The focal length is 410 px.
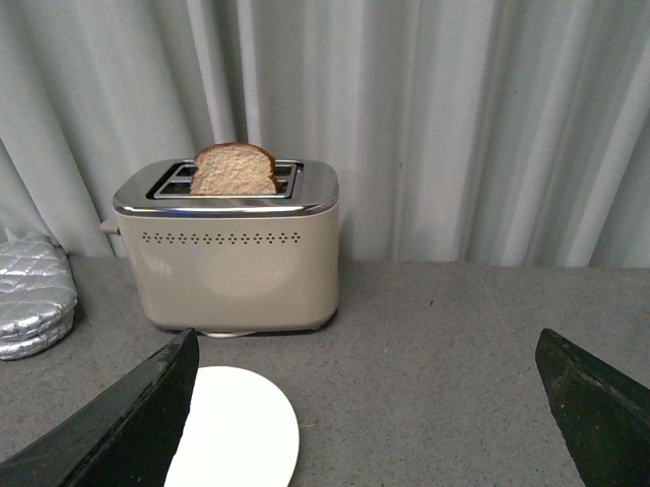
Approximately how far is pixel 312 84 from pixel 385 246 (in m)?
0.284

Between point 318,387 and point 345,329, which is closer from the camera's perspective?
point 318,387

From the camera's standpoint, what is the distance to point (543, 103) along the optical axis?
1.737ft

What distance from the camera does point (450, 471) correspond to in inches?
14.00

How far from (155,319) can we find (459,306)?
0.397 meters

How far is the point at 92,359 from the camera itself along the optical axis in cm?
47.7

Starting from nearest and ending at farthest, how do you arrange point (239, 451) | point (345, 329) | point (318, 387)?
point (239, 451)
point (318, 387)
point (345, 329)

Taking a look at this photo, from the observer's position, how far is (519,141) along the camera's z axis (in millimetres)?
580

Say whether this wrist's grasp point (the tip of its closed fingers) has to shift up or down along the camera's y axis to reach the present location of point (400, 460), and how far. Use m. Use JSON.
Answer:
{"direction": "down", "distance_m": 0.170}

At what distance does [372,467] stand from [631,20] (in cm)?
59.3

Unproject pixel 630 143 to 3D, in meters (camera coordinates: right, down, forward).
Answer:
(0.408, -0.141, 0.537)

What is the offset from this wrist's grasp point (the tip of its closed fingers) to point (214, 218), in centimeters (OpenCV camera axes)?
(-12.1, -5.3, 31.2)

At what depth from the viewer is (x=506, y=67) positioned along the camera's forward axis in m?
0.540

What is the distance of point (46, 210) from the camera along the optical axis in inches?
24.58

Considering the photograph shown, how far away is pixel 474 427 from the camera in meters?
0.392

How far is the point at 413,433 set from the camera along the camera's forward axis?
1.270ft

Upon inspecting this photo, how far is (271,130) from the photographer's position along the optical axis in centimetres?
59.3

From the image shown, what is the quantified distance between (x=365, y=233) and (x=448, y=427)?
33.5cm

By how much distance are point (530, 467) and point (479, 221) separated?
1.282 ft

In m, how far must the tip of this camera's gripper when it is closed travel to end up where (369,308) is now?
0.458

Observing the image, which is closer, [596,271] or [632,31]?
[632,31]

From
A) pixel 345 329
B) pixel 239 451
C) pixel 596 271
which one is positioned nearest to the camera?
pixel 239 451

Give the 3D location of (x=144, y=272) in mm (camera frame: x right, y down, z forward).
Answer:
(-204, 27, 454)

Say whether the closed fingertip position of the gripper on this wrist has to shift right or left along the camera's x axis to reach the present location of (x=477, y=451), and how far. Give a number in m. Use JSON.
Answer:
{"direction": "right", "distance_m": 0.133}

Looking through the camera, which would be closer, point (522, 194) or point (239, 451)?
point (239, 451)

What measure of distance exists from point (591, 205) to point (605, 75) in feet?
0.579

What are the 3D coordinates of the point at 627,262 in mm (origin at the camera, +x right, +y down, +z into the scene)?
(489, 22, 650)
